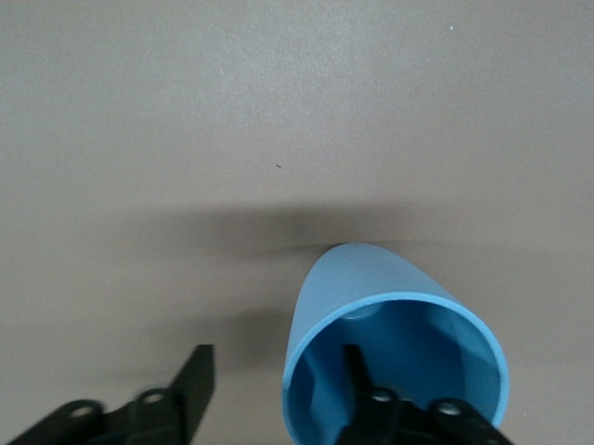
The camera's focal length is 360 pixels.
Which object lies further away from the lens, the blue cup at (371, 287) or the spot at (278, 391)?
The spot at (278, 391), it's more distant.
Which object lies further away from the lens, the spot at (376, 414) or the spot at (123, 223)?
The spot at (123, 223), it's more distant.
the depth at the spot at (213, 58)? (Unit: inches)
Somewhere near 7.6 inches.
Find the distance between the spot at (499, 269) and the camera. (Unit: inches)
I'd estimate 8.7 inches.
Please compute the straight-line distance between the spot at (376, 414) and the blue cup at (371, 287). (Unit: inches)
Best guess: 1.5 inches.
